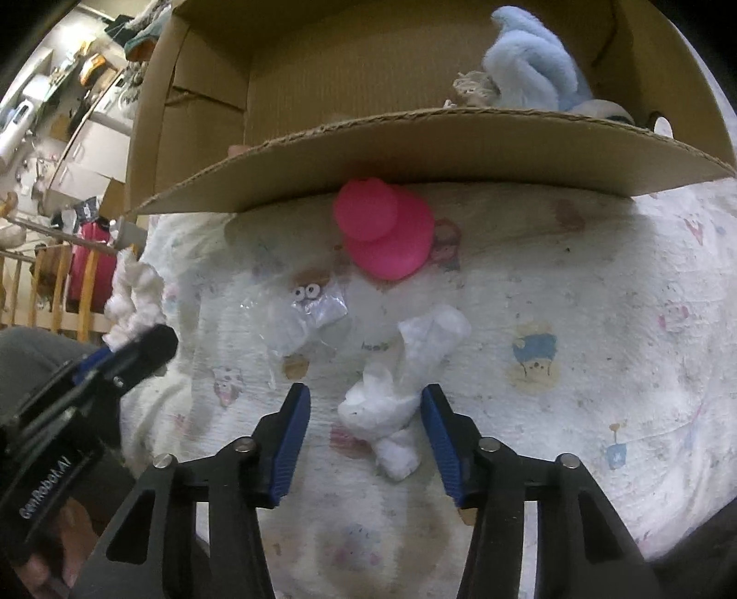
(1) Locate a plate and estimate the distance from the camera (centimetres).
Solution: I don't see any plate in this image.
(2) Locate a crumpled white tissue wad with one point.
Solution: (401,401)
